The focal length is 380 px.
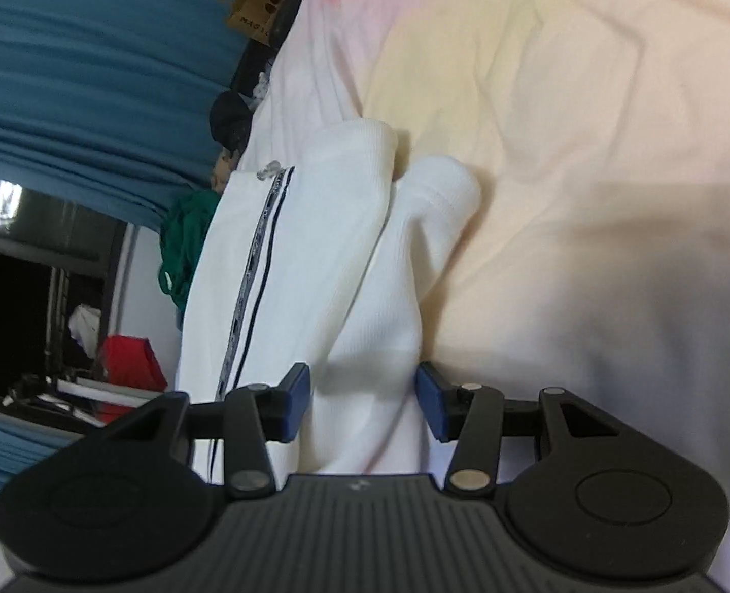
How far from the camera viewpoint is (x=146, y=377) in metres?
1.167

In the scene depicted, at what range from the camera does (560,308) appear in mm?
122

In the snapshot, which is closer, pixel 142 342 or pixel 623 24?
pixel 623 24

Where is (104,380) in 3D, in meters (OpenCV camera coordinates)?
(-0.917, 0.296, 1.088)

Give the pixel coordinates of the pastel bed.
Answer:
(583, 144)

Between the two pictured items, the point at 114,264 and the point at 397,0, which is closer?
the point at 397,0

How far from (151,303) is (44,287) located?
0.650m

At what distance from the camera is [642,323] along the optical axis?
0.097 meters

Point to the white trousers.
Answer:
[304, 272]

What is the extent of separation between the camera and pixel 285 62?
425mm

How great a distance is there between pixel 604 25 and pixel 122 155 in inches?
64.89

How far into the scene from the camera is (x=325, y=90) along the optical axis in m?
0.309

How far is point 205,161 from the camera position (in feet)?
4.671

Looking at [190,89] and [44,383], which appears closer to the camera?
[44,383]

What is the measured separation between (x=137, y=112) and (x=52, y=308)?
1.056 meters

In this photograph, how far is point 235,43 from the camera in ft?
4.329

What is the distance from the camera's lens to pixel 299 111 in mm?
353

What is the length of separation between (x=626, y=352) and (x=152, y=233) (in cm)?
170.2

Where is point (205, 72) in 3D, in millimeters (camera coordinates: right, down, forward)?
(-676, -951, 1309)
